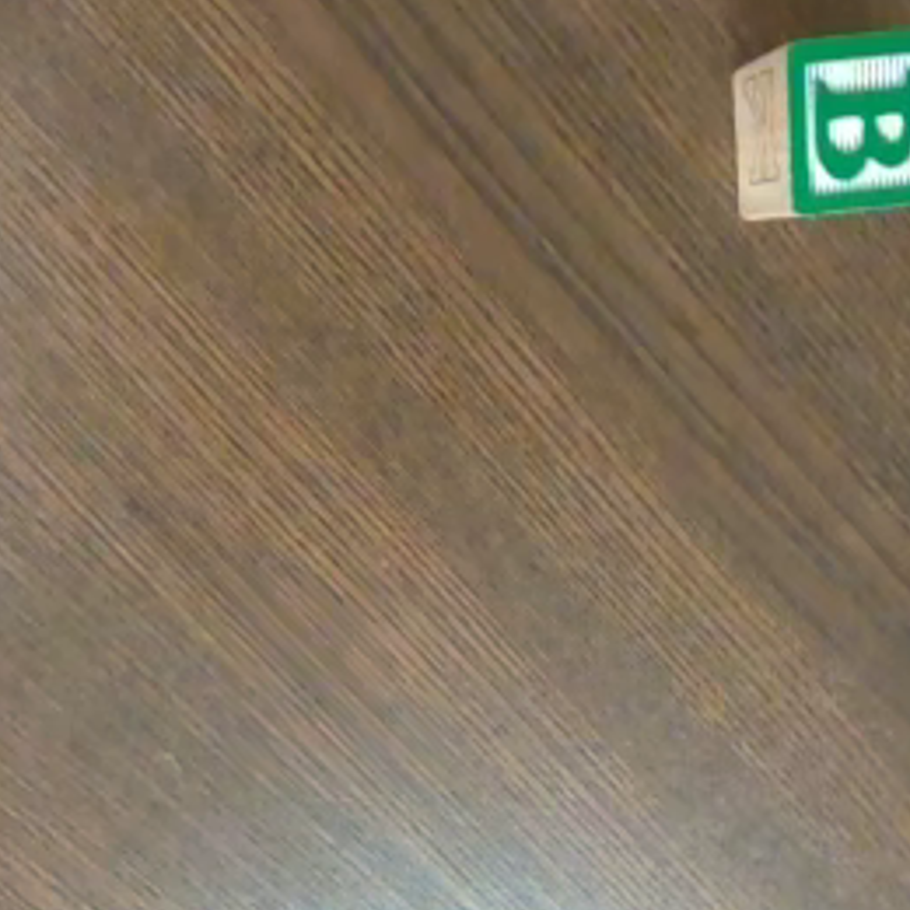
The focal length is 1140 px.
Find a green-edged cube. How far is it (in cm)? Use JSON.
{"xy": [845, 96], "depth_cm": 20.1}
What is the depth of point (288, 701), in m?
0.25
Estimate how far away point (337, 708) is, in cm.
25.3
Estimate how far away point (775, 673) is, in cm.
25.8
